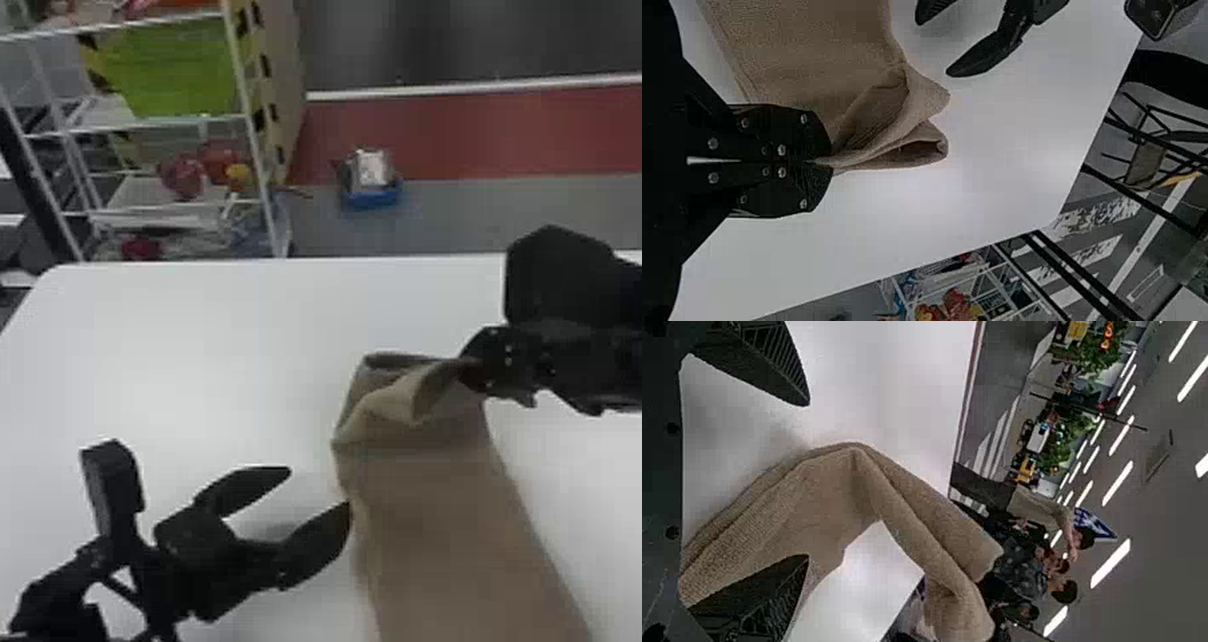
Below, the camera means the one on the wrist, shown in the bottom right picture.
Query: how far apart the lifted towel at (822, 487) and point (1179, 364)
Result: Around 7579 mm.
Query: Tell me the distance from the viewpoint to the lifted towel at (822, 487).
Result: Around 272 mm.
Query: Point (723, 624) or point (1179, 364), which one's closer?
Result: Point (723, 624).
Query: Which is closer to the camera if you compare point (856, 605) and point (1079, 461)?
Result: Point (856, 605).
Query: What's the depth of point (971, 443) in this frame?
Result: Around 4136 mm.
